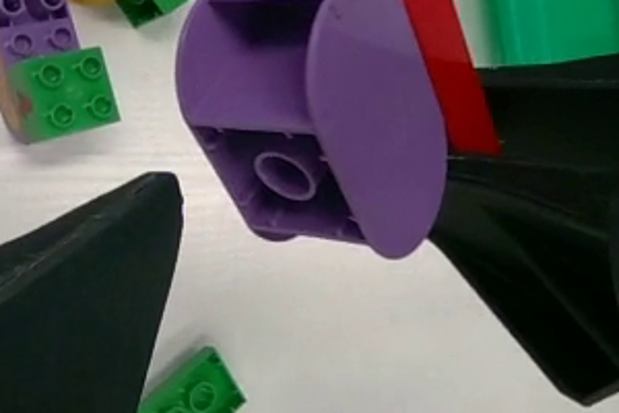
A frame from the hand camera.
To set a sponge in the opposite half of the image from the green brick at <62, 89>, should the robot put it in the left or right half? right
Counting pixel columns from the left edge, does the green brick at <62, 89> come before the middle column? yes
